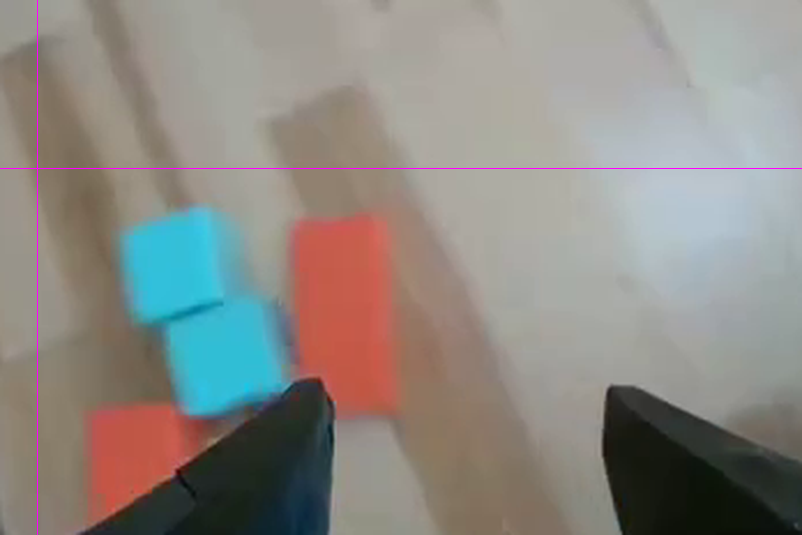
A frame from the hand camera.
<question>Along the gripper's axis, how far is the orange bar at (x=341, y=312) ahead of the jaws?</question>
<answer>Still 0.116 m.</answer>
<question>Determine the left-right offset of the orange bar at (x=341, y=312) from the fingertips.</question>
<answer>Something like 0.029 m left.</answer>
